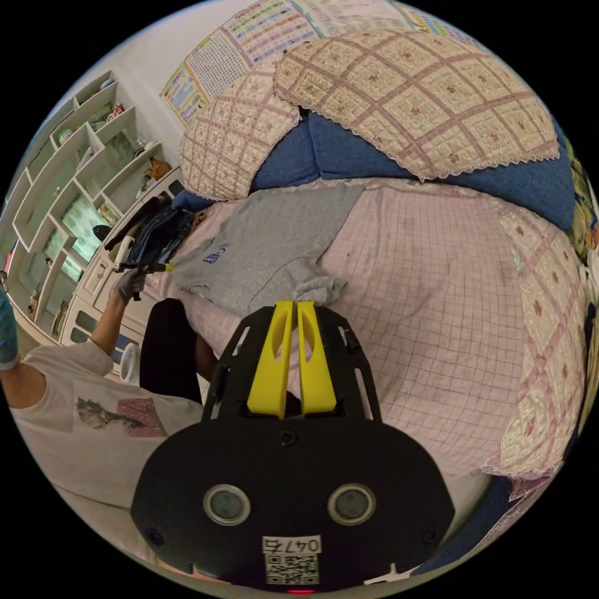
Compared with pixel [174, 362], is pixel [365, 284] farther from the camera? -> No.
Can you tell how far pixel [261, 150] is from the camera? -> 73.9 centimeters.
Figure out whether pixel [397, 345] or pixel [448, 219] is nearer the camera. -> Pixel [397, 345].
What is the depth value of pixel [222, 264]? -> 69.2 centimeters.
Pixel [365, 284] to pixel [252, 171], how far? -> 96.3 centimeters.
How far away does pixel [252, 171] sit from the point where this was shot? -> 84.9 centimeters.
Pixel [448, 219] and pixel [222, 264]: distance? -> 86.6 centimeters.
